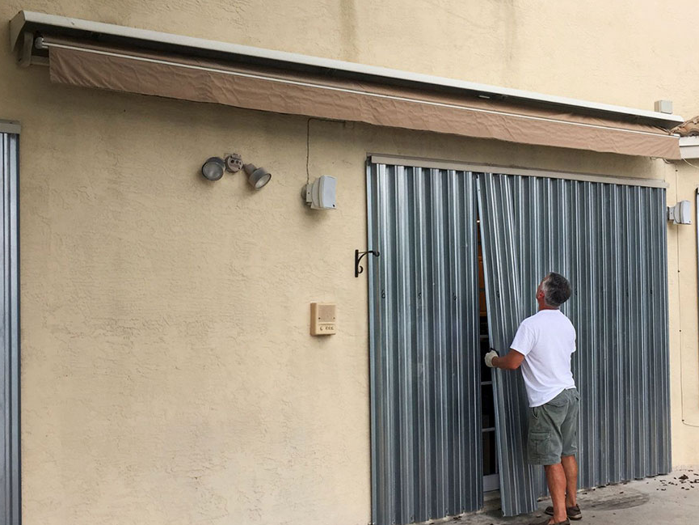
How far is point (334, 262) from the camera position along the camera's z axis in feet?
19.7

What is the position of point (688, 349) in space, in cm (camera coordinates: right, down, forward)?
(331, 84, 814)

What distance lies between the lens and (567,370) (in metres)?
6.21

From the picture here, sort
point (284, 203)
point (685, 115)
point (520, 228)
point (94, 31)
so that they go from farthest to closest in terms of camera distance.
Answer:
point (685, 115), point (520, 228), point (284, 203), point (94, 31)

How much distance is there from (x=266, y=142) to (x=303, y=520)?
8.41 ft

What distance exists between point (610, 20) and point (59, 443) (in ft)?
19.5

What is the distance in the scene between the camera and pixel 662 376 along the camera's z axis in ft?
25.7

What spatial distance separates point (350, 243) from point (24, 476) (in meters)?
2.58

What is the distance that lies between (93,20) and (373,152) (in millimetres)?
2105

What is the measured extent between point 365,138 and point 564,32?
2.46 meters

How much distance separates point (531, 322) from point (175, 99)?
9.57 ft

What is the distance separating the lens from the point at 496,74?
6.96 meters

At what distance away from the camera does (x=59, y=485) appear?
16.0ft

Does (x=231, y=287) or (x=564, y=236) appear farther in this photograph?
(x=564, y=236)

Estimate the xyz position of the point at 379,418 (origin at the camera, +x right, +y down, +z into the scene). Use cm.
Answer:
(22, 112, 608)

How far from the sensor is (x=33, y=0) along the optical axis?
195 inches

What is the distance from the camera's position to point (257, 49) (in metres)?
5.42

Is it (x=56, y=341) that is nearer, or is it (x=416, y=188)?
(x=56, y=341)

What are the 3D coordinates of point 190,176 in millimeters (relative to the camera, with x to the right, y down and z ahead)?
(-1009, -544, 5417)

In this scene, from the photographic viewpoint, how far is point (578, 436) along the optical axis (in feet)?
23.5

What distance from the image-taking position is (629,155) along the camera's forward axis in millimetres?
7581

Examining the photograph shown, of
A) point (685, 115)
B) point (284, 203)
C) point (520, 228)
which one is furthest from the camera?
point (685, 115)

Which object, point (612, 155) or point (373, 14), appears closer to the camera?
point (373, 14)
